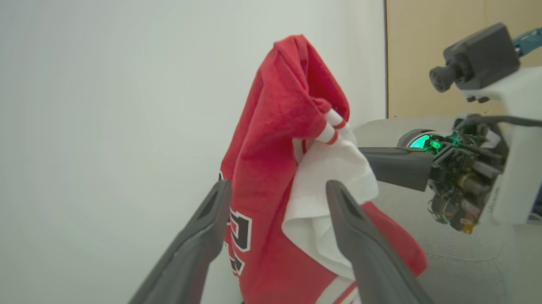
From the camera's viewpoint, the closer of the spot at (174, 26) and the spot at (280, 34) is the spot at (174, 26).
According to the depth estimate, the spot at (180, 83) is 50.2 centimeters from the camera.
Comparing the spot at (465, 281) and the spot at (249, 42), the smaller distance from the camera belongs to the spot at (465, 281).
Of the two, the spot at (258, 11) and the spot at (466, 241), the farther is the spot at (258, 11).
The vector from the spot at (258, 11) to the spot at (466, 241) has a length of 69.5 centimeters.
